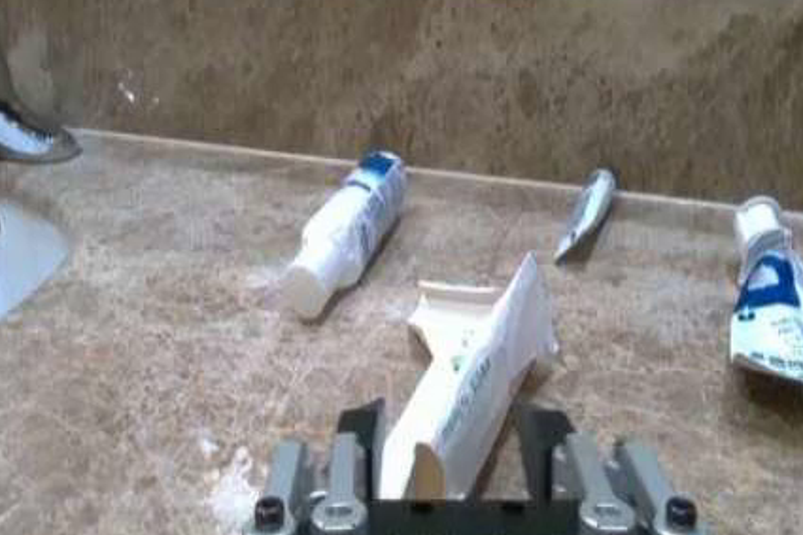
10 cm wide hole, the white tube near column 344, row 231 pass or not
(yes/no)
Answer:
Yes
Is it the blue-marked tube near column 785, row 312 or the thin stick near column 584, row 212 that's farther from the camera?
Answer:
The thin stick
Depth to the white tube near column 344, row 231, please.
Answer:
36.3 cm
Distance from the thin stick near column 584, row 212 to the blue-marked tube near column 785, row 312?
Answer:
12.7 cm
